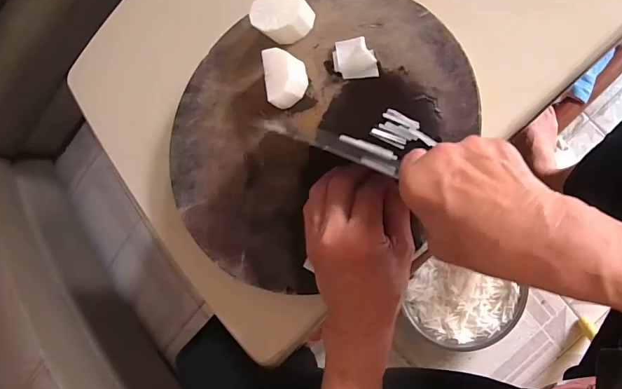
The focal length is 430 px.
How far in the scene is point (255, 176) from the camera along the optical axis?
1.337 feet

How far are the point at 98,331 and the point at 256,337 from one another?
66.8 centimetres

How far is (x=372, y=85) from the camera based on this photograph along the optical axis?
38.0cm

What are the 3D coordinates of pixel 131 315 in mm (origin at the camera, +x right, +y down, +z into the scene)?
(-477, 284, 1024)

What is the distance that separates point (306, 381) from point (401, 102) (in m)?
0.285

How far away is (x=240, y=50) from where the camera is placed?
443 millimetres

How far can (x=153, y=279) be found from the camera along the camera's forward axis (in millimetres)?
1139

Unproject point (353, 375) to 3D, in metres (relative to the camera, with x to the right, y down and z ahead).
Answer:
(0.029, 0.134, 0.300)

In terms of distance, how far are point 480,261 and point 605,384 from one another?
0.103 m

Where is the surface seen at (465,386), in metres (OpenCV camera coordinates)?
(0.167, 0.209, 0.418)

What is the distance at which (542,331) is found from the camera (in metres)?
0.727

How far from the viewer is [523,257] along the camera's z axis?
0.647 feet

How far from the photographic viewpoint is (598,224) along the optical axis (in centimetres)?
18.7

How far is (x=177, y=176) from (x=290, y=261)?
16.4 cm

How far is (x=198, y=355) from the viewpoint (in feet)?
1.465

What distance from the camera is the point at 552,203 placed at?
0.659 ft
